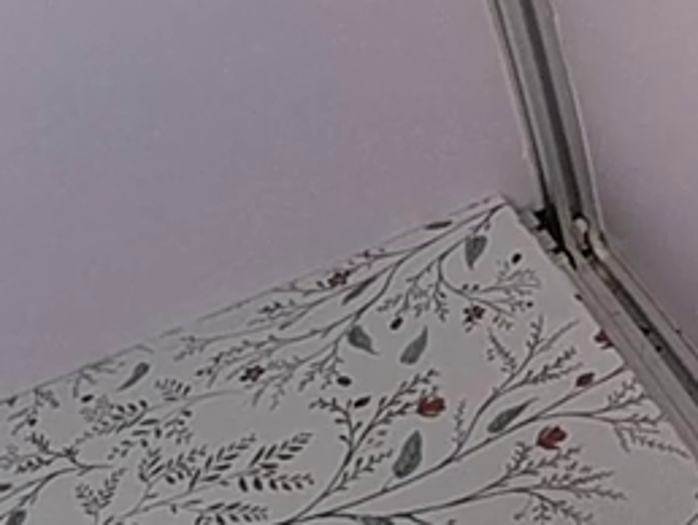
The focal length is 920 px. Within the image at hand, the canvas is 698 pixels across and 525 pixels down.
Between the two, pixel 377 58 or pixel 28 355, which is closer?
pixel 377 58

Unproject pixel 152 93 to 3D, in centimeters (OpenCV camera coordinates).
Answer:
(-11.9, -10.4, 55.0)

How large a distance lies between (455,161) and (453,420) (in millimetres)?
203

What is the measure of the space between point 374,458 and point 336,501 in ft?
0.105

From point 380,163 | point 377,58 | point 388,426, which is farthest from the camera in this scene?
point 380,163

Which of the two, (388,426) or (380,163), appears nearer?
(388,426)

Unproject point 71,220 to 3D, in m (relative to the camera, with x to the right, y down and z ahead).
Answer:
(-0.180, -0.028, 0.581)

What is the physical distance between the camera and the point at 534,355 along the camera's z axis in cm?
51.0

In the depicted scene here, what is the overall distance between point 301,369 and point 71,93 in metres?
0.220

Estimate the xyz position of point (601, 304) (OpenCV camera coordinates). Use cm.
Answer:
(15.6, 2.5, 55.3)

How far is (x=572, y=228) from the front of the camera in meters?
0.623

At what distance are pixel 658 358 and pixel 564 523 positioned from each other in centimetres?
12.2

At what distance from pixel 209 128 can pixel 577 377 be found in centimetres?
26.9

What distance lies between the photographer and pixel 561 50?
0.553 meters

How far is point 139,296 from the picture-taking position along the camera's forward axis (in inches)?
24.53

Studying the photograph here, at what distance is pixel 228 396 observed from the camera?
1.857 ft

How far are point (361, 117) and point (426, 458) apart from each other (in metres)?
0.229

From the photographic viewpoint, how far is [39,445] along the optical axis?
1.918 feet

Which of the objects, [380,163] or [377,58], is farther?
[380,163]

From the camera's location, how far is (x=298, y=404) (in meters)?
0.540

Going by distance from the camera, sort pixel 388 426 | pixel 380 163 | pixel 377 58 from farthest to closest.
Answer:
pixel 380 163
pixel 377 58
pixel 388 426

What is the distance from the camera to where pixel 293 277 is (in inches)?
25.27

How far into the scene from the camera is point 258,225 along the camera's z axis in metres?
0.616
